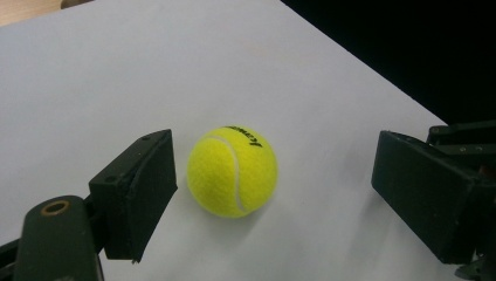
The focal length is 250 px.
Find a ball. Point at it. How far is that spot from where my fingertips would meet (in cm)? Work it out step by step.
Where the fingertips would meet: at (270, 145), depth ≈ 11.2 cm
Ball: at (233, 171), depth ≈ 15.9 cm
Forward = object depth - fingertip depth = 15.9 - 11.2 = 4.7 cm
Right of the fingertips ≈ -1.9 cm
Down from the fingertips ≈ 1.7 cm
Total distance = sqrt(forward^2 + right^2 + down^2) = sqrt(4.7^2 + (-1.9)^2 + 1.7^2) = 5.3 cm
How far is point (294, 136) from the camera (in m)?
0.273
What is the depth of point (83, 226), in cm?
5.6
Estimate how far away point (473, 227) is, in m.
0.068
